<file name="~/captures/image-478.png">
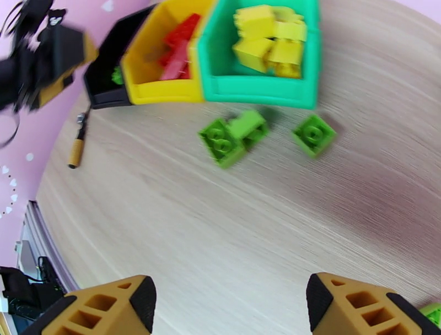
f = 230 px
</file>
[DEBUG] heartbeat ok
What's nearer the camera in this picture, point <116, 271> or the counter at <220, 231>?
The counter at <220, 231>.
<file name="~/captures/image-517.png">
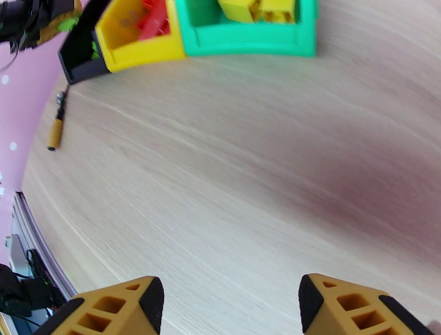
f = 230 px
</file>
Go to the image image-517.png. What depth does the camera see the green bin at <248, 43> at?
6.8 inches.
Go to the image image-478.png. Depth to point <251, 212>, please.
9.1 inches.
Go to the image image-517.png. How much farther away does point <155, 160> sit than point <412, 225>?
3.6 inches.
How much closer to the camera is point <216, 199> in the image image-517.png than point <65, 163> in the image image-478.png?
7.5 inches.
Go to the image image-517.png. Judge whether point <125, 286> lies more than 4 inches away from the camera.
No.
